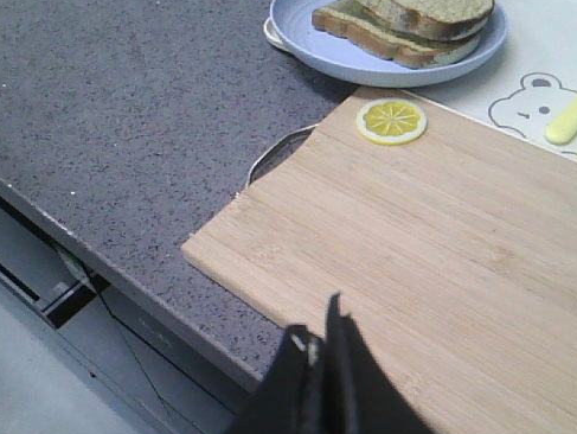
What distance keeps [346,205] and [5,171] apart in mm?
292

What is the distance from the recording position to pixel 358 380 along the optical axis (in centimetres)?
8.9

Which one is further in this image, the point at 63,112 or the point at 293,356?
the point at 63,112

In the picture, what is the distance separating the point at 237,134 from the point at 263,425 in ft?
1.471

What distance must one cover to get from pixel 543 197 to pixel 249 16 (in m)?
0.381

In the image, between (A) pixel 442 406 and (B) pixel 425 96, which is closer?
(A) pixel 442 406

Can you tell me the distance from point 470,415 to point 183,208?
258 mm

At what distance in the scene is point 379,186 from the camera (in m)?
0.437

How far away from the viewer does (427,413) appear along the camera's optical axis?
32.3 cm

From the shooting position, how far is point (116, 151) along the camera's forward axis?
20.04 inches

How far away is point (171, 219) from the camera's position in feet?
1.487

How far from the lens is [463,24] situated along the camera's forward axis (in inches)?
19.68

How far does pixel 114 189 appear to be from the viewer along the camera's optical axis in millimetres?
480

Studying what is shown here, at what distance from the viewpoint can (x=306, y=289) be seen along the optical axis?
1.255ft

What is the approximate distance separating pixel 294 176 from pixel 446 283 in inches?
5.67

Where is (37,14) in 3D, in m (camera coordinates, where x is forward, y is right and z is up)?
(0.673, -0.283, 0.229)

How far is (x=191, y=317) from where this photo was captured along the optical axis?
395 mm

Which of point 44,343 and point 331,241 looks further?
point 44,343

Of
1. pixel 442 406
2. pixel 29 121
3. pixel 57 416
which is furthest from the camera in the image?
pixel 57 416

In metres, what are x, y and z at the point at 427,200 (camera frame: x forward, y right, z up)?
(0.424, 0.102, 0.012)

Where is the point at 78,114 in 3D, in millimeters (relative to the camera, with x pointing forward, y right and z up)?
(547, -193, 94)

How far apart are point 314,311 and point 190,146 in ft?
0.683

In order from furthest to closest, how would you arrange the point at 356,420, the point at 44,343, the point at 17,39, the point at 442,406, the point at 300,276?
the point at 44,343, the point at 17,39, the point at 300,276, the point at 442,406, the point at 356,420
